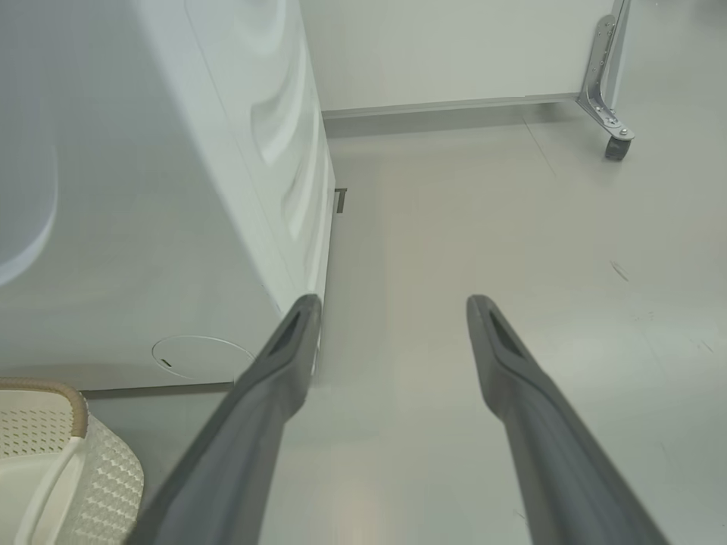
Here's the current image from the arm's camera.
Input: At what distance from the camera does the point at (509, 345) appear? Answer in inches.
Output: The depth is 3.5 in.
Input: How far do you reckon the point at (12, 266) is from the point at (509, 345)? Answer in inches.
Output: Roughly 15.6 in in a straight line.
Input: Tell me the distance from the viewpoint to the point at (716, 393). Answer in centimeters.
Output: The depth is 39.6 cm.
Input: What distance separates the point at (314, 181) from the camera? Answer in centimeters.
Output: Somewhere near 57.0 cm.
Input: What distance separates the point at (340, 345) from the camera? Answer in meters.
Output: Roughly 0.514 m from the viewpoint.
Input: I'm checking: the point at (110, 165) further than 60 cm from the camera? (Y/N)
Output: N
